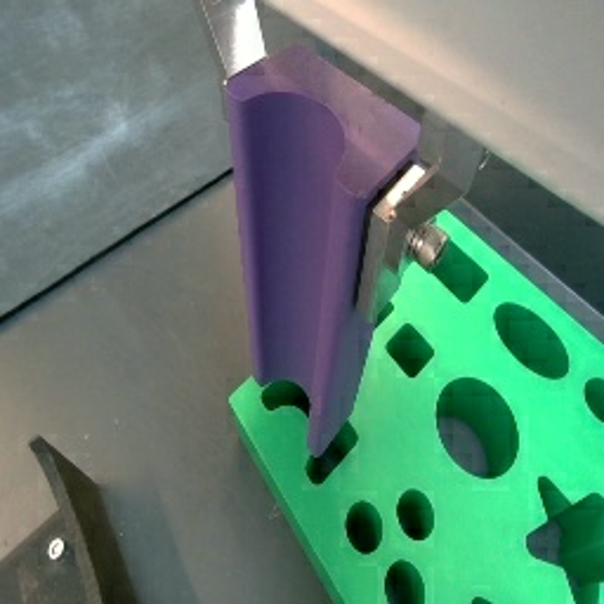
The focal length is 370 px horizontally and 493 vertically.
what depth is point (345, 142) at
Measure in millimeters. 110 millimeters
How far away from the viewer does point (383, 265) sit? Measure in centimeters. 11.1 centimeters
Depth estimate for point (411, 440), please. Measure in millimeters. 238 millimeters
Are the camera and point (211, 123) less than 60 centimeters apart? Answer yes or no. yes
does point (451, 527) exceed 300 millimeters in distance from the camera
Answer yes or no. no
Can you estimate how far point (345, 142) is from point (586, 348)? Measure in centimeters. 25.7 centimeters
